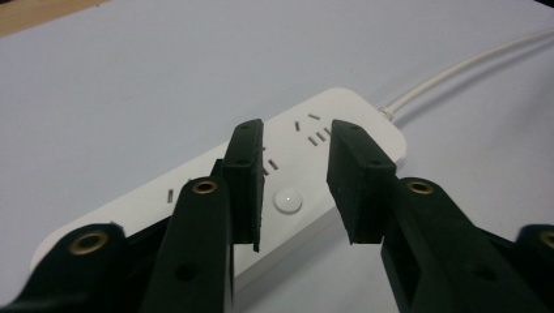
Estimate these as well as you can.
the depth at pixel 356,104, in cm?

19 centimeters

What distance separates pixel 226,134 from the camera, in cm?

21 centimeters

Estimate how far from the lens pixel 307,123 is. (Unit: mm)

177 millimeters

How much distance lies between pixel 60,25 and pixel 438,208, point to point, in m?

0.35 meters

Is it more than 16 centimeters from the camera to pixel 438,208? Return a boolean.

false

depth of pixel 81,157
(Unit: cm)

19 centimeters

